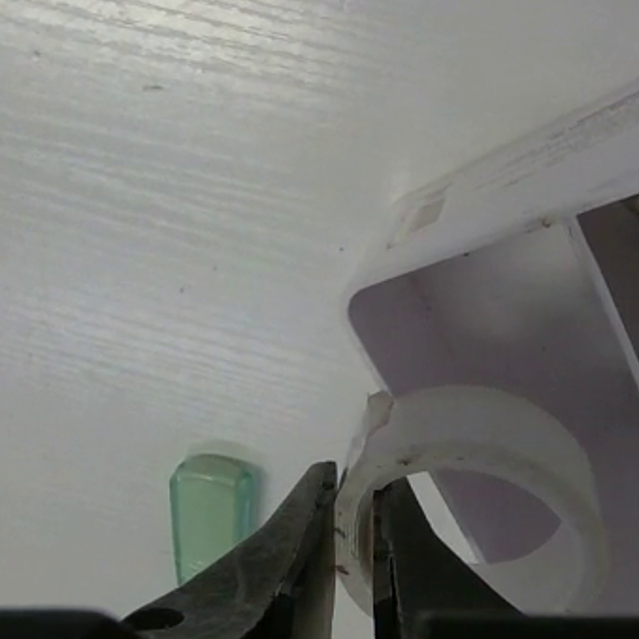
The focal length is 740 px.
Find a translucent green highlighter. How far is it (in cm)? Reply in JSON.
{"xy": [212, 487], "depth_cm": 24.3}
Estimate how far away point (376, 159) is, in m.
0.199
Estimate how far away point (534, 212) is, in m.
0.116
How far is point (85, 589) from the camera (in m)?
0.283
